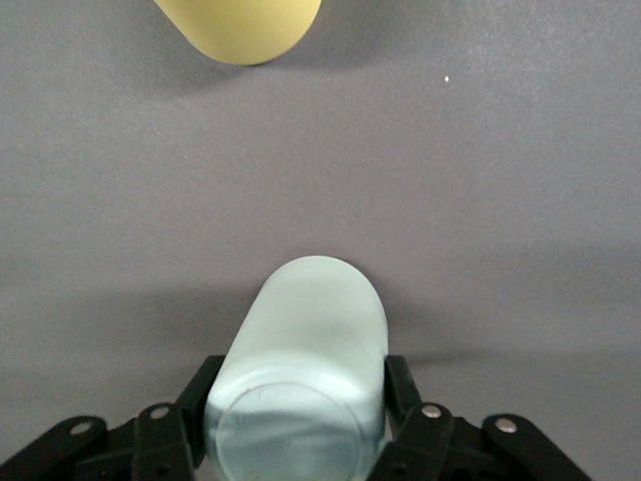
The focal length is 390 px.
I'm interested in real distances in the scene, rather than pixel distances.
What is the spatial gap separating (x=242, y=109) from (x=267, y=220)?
0.056m

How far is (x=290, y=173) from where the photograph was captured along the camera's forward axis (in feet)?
0.632

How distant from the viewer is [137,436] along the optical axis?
0.103 meters

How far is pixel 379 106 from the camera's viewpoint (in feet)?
0.604

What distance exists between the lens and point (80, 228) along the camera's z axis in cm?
20.6

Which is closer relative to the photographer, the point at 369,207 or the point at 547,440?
the point at 547,440

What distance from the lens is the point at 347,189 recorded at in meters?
0.191

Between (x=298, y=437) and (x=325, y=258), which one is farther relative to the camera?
(x=325, y=258)

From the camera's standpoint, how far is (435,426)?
0.106 meters

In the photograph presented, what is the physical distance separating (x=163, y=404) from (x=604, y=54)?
22.8cm

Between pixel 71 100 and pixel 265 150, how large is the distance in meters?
0.103

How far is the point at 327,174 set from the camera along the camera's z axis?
7.52 inches

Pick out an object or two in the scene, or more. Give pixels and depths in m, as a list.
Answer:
- grey-green cup (299, 371): 0.115 m

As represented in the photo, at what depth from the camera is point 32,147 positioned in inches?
7.91

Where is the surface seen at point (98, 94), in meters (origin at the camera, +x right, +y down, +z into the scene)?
(-0.113, -0.074, 0.194)

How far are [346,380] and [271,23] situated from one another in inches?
5.55

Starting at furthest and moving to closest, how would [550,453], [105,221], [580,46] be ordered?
[105,221], [580,46], [550,453]

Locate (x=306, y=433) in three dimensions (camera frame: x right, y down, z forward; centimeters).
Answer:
(-0.5, 5.7, 11.6)
